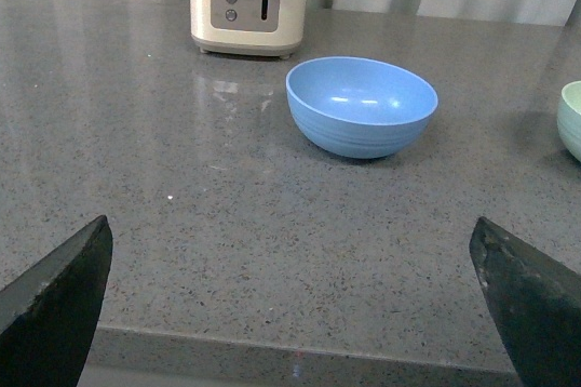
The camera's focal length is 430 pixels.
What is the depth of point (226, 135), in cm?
41.5
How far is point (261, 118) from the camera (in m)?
0.446
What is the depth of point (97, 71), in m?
0.531
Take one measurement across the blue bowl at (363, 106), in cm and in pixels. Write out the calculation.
Actual span ≈ 11.5 cm
Opposite edges: (288, 96), (428, 120)
Span in pixels = √((428 − 288)² + (120 − 96)²) = 142 px
